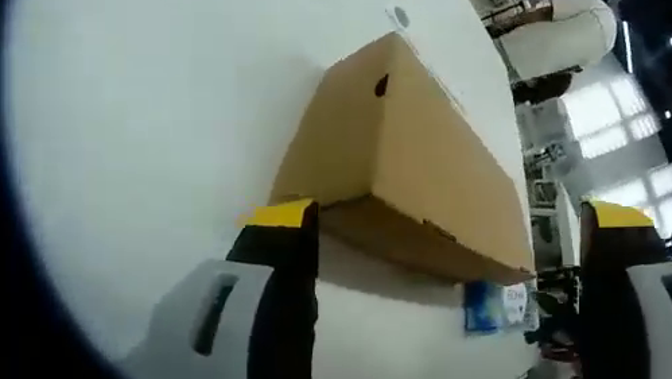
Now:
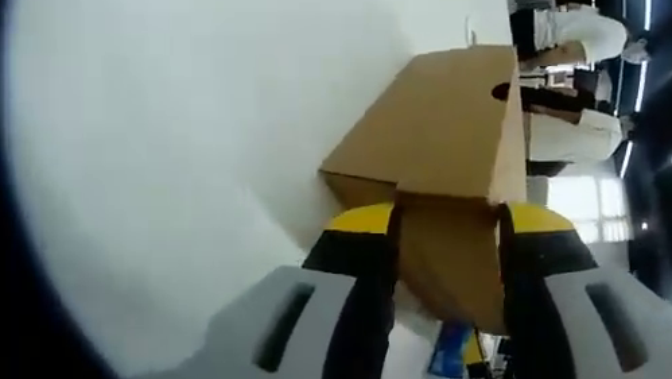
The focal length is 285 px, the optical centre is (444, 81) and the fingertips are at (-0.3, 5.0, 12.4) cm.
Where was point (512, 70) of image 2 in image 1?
[392, 59]
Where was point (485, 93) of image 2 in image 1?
[370, 93]
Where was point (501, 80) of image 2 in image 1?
[381, 75]
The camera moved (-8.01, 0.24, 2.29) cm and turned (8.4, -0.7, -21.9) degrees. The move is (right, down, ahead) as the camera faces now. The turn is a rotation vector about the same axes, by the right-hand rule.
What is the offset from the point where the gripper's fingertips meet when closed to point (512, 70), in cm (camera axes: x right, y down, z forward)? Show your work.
In image 1: (392, 59)
Lens distortion: small
With the camera's turn undone = (392, 59) rotated by (-8.4, 0.7, 21.9) degrees = (400, 83)
Shift in x = 400 - 512 = -112 px
Pixels from centre = 400 - 444 = -44 px
Depth = (focal length * move right - pixels from centre * move ahead) / shift = (285 * (-8.01) - (-44) * 2.29) / (-112) = (-2282.85 - (-100.76)) / (-112) = -2182.09 / (-112) = 19.5 cm
Right of the camera = (x - centre x) * depth / focal length = (512 - 444) * 19.5 / 285 = 4.7 cm
Down from the camera = (y - centre y) * depth / focal length = (70 - 81) * 19.5 / 285 = -0.8 cm
Offset = (right, down, depth) - fingertips = (4.7, -0.8, 19.5) - (-0.3, 5.0, 12.4) = (5.0, -5.8, 7.1) cm
Between the fingers? no
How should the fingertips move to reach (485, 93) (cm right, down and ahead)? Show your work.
In image 1: (370, 93)
Lens distortion: small
With the camera's turn undone = (370, 93) rotated by (-8.4, 0.7, 21.9) degrees = (366, 106)
Shift in x = 366 - 485 = -119 px
Pixels from centre = 366 - 444 = -78 px
Depth = (focal length * move right - pixels from centre * move ahead) / shift = (285 * (-8.01) - (-78) * 2.29) / (-119) = (-2282.85 - (-178.62)) / (-119) = -2104.23 / (-119) = 17.7 cm
Right of the camera = (x - centre x) * depth / focal length = (485 - 444) * 17.7 / 285 = 2.5 cm
Down from the camera = (y - centre y) * depth / focal length = (93 - 81) * 17.7 / 285 = 0.7 cm
Offset = (right, down, depth) - fingertips = (2.5, 0.7, 17.7) - (-0.3, 5.0, 12.4) = (2.8, -4.3, 5.3) cm
Between the fingers? no
